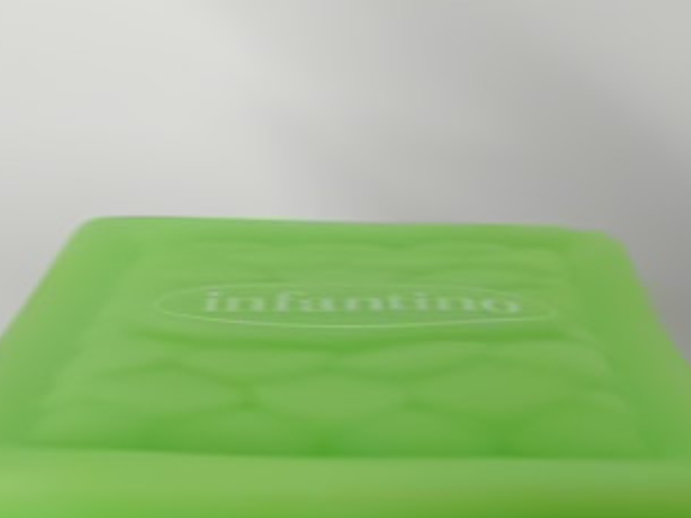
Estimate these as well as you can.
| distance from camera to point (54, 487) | 7 cm |
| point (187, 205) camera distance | 22 cm |
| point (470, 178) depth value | 22 cm |
